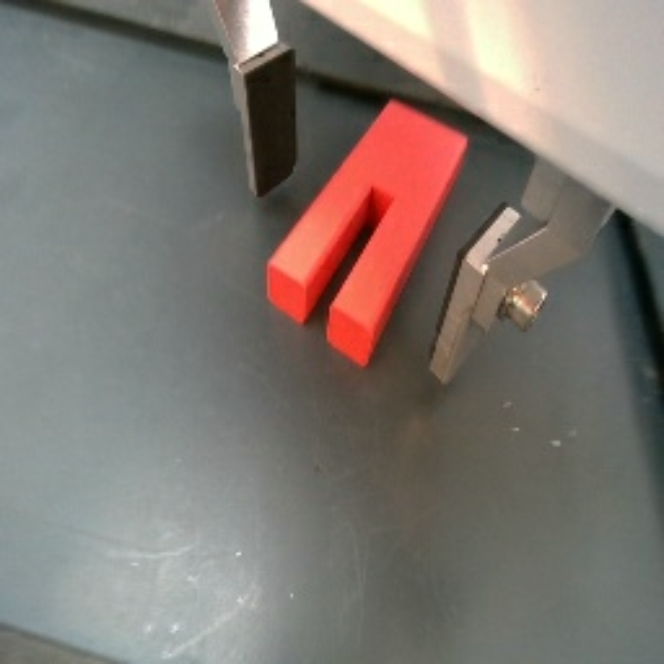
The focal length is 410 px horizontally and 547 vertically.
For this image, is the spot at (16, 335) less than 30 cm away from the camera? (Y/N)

Y

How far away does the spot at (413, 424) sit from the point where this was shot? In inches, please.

From the lens, the spot at (413, 424) is about 5.2 in away.

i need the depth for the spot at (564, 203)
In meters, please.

The spot at (564, 203) lies at roughly 0.085 m from the camera.

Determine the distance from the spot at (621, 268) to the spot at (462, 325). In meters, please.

Straight-line distance, the spot at (621, 268) to the spot at (462, 325): 0.110 m.

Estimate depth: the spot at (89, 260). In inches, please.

The camera is separated from the spot at (89, 260) by 5.9 in.

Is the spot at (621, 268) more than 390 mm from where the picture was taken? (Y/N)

N

